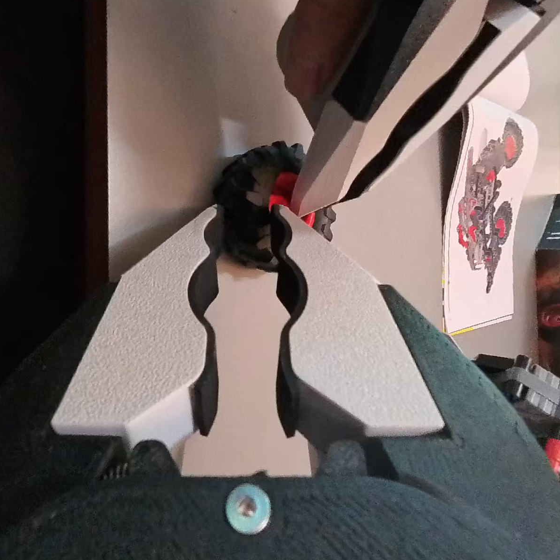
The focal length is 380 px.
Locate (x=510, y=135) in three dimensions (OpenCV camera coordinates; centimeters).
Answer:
(18.4, -11.9, 31.4)

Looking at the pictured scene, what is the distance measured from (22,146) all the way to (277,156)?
0.374ft

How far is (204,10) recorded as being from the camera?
15.1 centimetres

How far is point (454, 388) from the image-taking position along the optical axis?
0.075 m

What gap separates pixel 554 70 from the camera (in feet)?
1.427

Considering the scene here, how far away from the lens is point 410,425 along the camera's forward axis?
6.8 cm

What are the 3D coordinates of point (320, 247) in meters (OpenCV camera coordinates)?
(0.011, -0.010, 0.108)

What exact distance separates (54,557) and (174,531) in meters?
0.014

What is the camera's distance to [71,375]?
0.230 feet

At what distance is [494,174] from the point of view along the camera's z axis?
31.6 cm

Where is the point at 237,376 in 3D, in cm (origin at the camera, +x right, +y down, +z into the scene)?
(-2.0, 4.3, 17.7)

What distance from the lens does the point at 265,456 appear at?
0.192 meters

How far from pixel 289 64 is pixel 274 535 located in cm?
12.6

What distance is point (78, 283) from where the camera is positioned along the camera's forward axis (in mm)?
190

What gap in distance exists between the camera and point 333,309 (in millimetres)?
89
